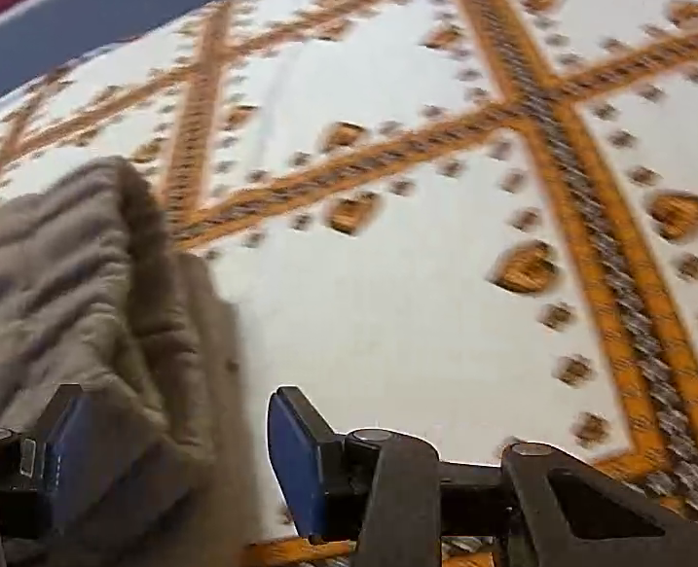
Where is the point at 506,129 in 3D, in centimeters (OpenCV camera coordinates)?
(7.4, -6.8, 32.3)

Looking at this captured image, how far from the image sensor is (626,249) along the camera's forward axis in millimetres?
253

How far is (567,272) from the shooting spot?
257 mm

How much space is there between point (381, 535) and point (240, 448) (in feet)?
0.58

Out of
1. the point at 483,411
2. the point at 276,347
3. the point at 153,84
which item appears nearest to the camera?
the point at 483,411

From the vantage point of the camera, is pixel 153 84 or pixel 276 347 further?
pixel 153 84

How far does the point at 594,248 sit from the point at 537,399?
6.5cm

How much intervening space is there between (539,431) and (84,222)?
0.16m

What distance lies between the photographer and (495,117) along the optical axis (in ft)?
1.09

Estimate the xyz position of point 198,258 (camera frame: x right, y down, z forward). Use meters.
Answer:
(-0.070, -0.012, 0.334)

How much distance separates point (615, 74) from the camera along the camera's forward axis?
0.32 metres

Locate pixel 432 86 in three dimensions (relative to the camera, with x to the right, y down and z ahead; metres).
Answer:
(0.046, -0.102, 0.371)

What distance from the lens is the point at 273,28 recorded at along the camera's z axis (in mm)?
504

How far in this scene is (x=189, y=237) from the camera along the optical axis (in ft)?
1.17

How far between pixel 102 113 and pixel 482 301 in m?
0.37

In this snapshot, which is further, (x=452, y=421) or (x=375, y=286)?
(x=375, y=286)

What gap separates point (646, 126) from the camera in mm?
289

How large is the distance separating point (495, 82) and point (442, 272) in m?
0.13

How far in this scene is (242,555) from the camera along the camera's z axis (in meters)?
0.21

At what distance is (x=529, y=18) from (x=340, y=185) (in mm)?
153

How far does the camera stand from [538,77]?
1.123 feet

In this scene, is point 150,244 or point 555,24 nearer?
point 150,244

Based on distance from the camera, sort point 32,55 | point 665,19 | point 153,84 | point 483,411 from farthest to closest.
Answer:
point 32,55 > point 153,84 > point 665,19 > point 483,411
